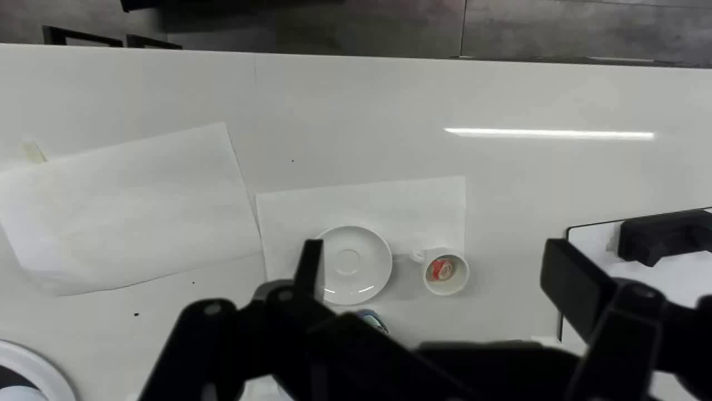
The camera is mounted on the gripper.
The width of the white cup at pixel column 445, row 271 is 63 millimetres.
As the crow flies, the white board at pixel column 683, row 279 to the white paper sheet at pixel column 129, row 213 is 804 millimetres.
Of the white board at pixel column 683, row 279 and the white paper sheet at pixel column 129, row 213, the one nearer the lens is the white paper sheet.
